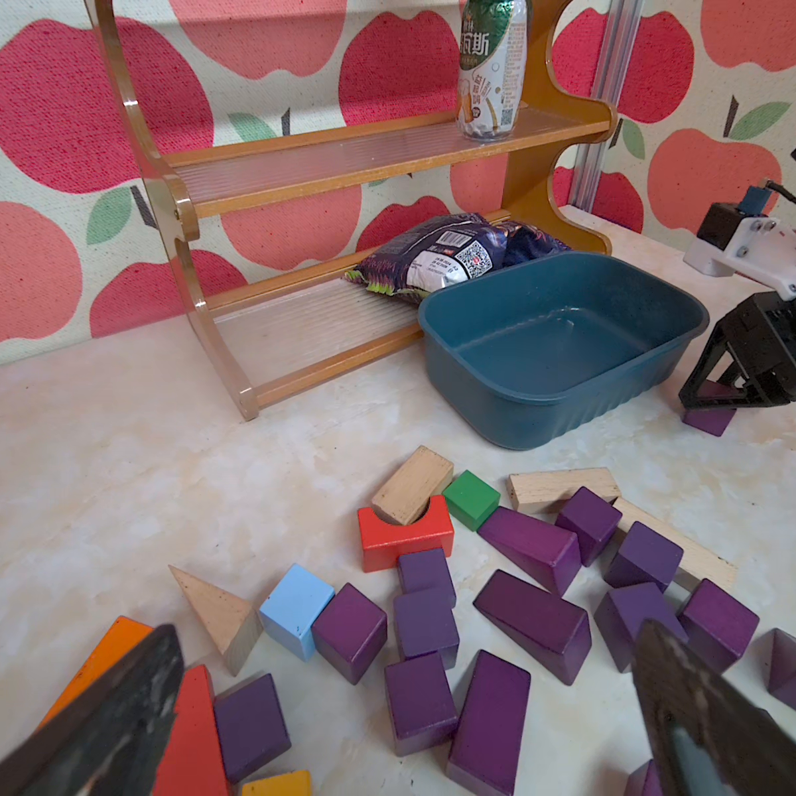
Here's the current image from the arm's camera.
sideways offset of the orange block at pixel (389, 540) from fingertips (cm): left 0.7
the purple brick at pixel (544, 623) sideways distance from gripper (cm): right 7.8
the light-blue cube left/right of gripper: left
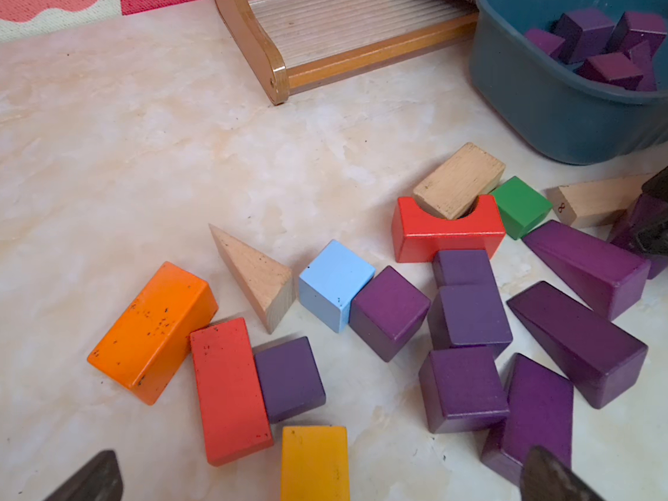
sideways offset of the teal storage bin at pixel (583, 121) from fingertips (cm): right 17.0
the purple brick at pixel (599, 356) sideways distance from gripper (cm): right 13.7
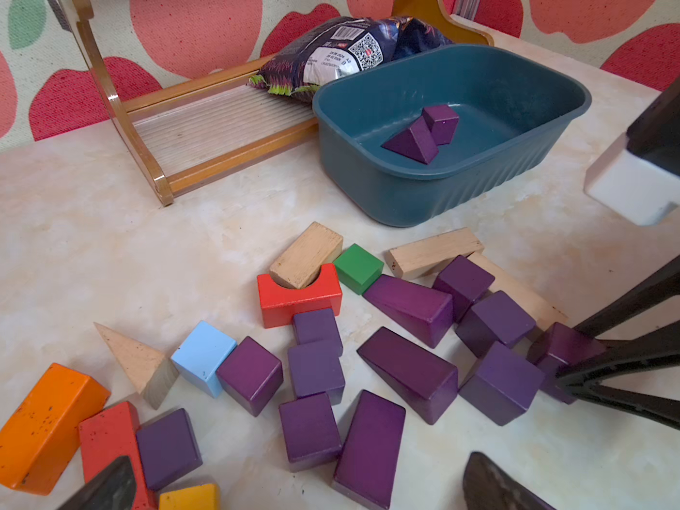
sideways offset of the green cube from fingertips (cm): right 4.9
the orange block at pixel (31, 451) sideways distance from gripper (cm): left 14.0
